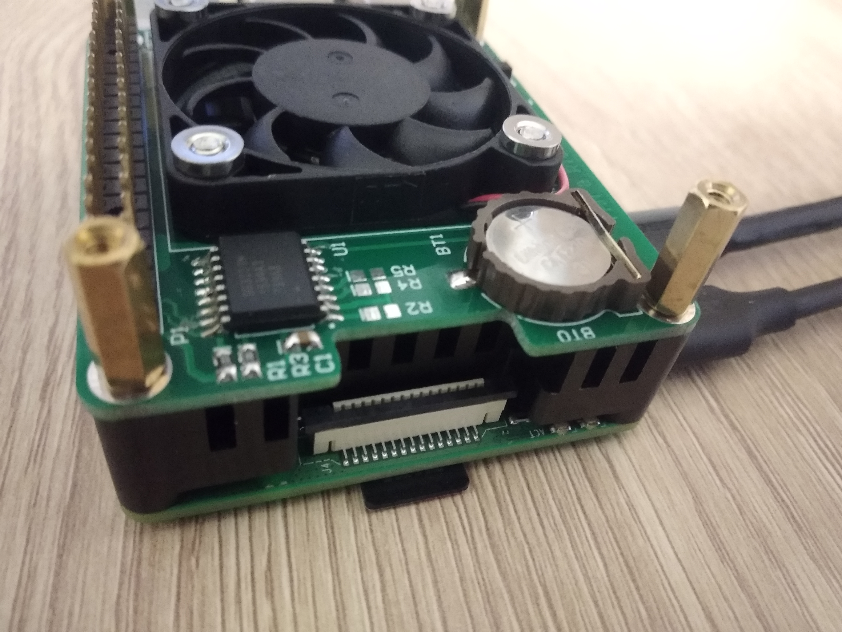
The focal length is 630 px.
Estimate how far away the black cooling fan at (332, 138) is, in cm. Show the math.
Endpoints: (167, 182), (562, 154)
True span ≈ 4.8 cm
Span in the image = √((562 - 167)² + (182 - 154)²) = 396 px
Distance from the camera = focal length × true span / span in the image = 630 × 4.8 / 396 = 7.6 cm
